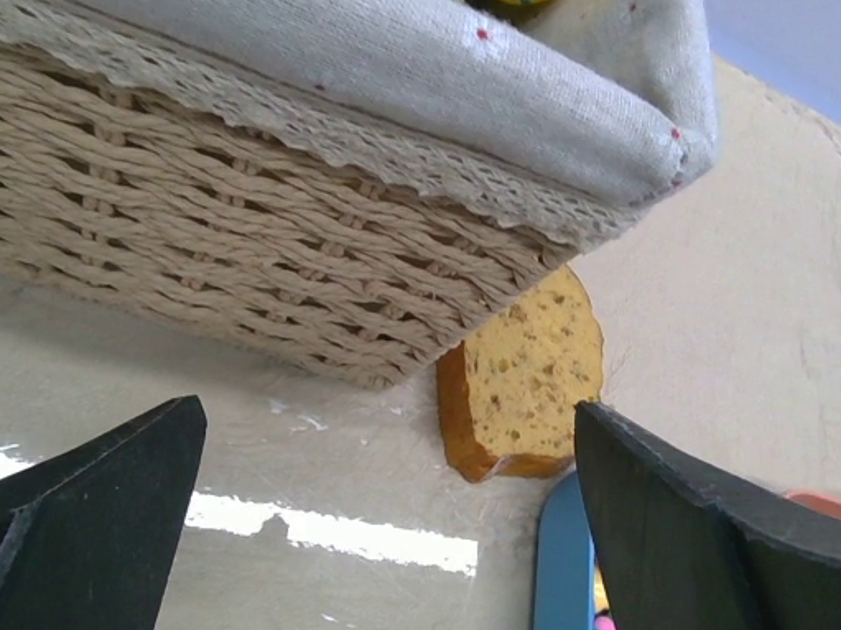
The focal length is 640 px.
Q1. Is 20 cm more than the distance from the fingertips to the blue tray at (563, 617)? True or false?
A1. true

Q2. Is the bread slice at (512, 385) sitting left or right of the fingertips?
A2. right

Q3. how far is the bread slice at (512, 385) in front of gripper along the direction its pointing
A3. 8.5 cm

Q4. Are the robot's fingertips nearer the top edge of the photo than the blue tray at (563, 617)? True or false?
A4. true

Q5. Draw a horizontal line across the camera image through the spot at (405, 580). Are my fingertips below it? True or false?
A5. false

